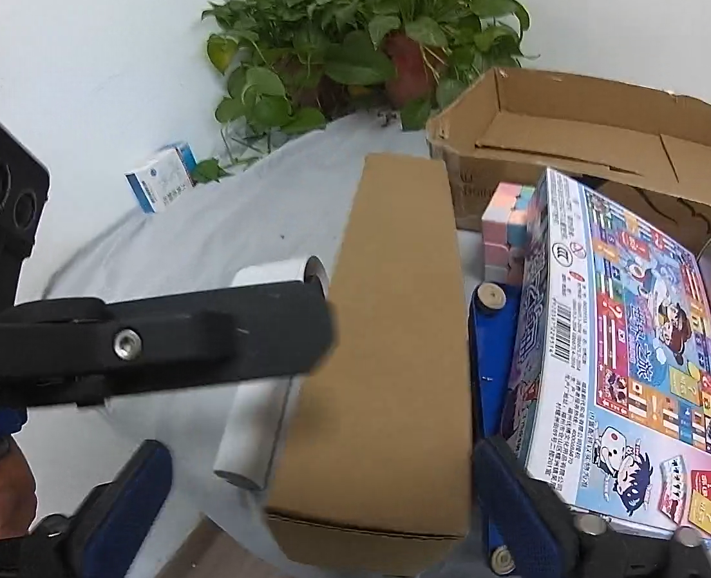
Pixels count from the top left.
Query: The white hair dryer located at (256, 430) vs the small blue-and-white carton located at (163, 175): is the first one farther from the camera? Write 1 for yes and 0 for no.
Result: 0
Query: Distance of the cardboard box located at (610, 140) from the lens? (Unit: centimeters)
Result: Somewhere near 43.0cm.
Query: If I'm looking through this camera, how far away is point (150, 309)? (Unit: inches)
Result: Depth: 2.8in.
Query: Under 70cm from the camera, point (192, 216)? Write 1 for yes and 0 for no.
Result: 1
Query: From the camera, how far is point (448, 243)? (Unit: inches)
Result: That's 8.1in.
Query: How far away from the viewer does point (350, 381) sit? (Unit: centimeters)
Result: About 13.9cm from the camera.
